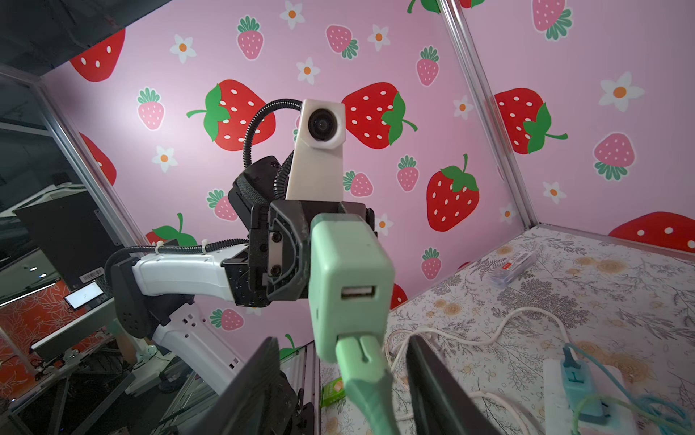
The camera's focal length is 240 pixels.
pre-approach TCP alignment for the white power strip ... right by 12.3 inches, down by 8.8 inches
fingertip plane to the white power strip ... 3.2 inches
